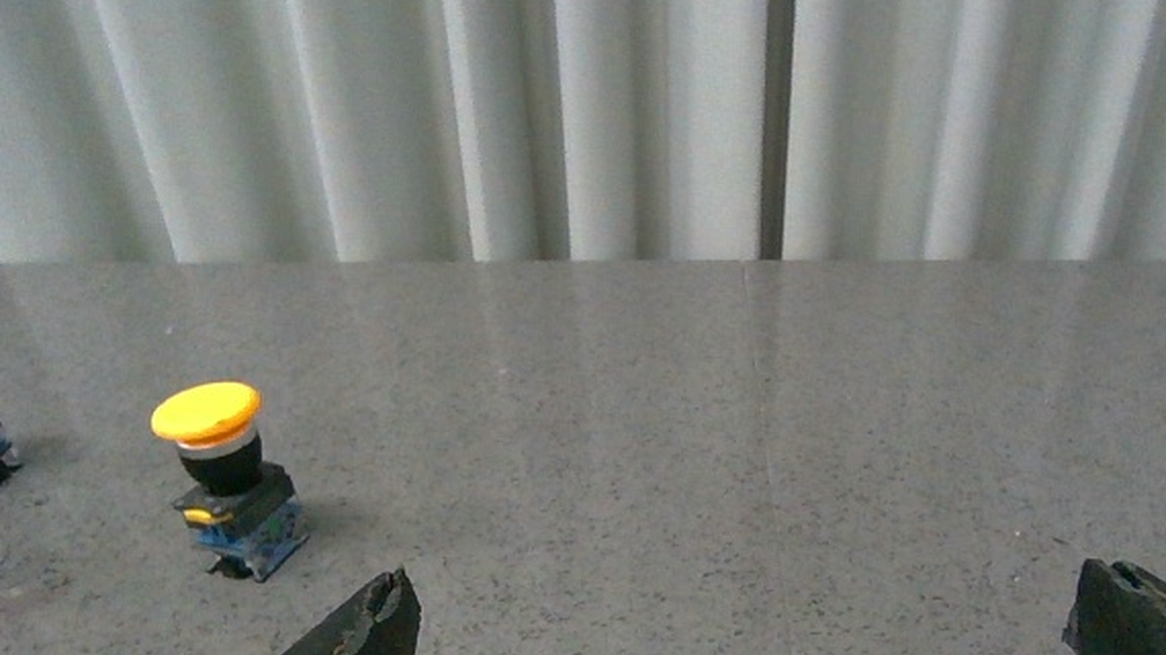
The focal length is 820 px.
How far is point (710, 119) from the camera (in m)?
0.653
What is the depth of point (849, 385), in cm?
48.8
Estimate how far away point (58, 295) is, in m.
0.629
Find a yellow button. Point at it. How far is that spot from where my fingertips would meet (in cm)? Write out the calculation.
Where the fingertips would meet: pixel (719, 591), depth ≈ 10.0 cm
Yellow button: pixel (207, 414), depth ≈ 31.2 cm
Forward = object depth - fingertip depth = 31.2 - 10.0 = 21.2 cm
Right of the fingertips ≈ -18.0 cm
Down from the fingertips ≈ -2.0 cm
Total distance = √(forward² + right² + down²) = √(21.2² + (-18.0)² + (-2.0)²) = 27.9 cm
